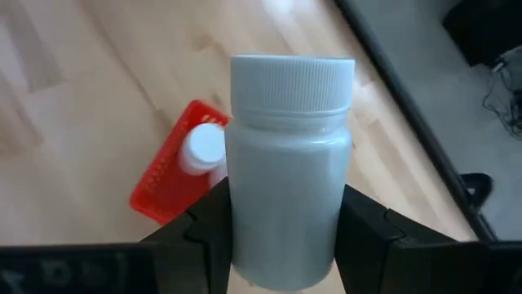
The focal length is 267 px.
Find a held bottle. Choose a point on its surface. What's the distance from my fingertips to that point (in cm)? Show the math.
Where the fingertips would meet: pixel (285, 191), depth ≈ 10.9 cm
Held bottle: pixel (290, 170), depth ≈ 6.7 cm
Forward = object depth - fingertip depth = 6.7 - 10.9 = -4.2 cm
Right of the fingertips ≈ -0.3 cm
Down from the fingertips ≈ -1.2 cm
Distance = √(forward² + right² + down²) = √((-4.2)² + (-0.3)² + (-1.2)²) = 4.4 cm
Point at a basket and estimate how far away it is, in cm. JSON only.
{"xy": [167, 184], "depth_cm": 24.1}
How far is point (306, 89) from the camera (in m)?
0.062
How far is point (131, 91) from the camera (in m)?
0.285
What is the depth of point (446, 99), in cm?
197.6
